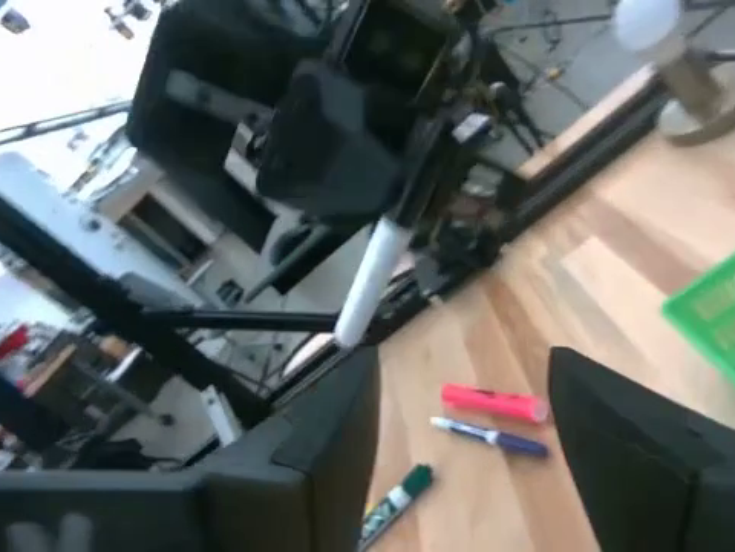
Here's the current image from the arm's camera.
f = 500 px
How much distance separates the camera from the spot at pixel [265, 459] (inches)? 2.5 inches.
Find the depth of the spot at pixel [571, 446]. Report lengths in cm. 8.9 centimetres.
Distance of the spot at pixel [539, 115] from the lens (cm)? 309.2 centimetres.
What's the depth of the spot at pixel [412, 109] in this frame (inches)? 10.0 inches.
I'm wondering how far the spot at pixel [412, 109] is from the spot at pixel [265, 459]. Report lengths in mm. 222 millimetres.
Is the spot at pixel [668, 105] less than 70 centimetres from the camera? Yes.
